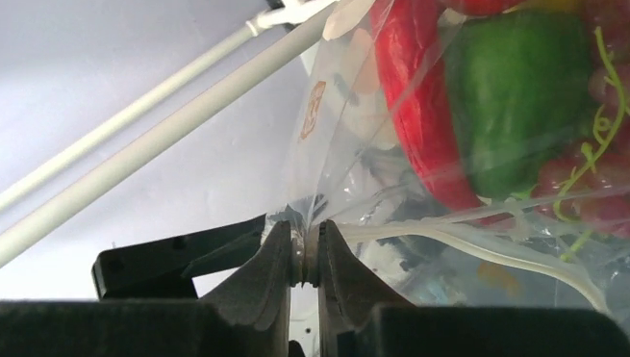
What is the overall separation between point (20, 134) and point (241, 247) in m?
0.670

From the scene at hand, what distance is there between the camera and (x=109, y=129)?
2.347 feet

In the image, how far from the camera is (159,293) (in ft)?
0.733

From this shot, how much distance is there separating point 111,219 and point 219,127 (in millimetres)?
262

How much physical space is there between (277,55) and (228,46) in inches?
14.53

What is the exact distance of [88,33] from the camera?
0.712 m

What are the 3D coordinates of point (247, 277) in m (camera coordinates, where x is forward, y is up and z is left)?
(0.092, -0.022, 0.015)

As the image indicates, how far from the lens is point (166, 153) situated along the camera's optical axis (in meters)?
0.774

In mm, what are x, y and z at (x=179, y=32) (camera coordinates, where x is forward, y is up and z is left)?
(755, 268, 249)

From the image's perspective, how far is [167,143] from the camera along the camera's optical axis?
41.4 centimetres

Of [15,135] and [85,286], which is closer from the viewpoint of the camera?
[15,135]

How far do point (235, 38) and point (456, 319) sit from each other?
792 millimetres

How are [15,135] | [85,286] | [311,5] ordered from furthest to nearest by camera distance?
[85,286], [15,135], [311,5]

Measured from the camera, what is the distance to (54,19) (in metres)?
0.694

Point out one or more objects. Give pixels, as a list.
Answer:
- green pepper [517,91]

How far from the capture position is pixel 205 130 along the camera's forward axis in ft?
2.593

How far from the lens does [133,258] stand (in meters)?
0.220

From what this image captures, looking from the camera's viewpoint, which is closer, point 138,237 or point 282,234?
point 282,234
